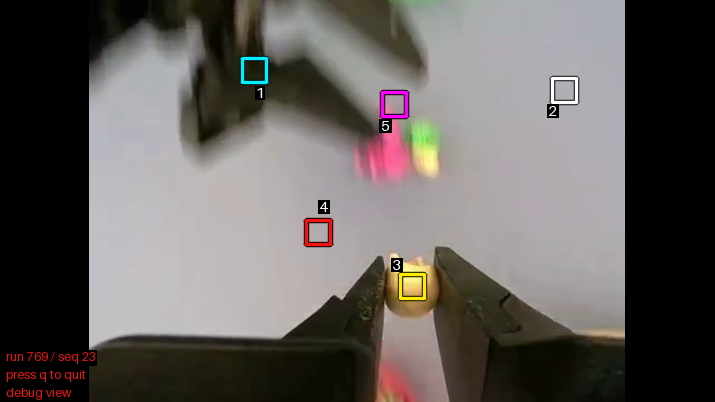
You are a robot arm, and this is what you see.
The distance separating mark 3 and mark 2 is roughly 0.290 metres.
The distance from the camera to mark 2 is 0.303 metres.
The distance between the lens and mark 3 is 0.092 metres.
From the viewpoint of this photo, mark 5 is 0.334 metres away.
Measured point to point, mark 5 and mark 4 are 0.136 metres apart.
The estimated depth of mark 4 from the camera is 0.319 metres.
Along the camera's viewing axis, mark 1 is 0.172 metres out.
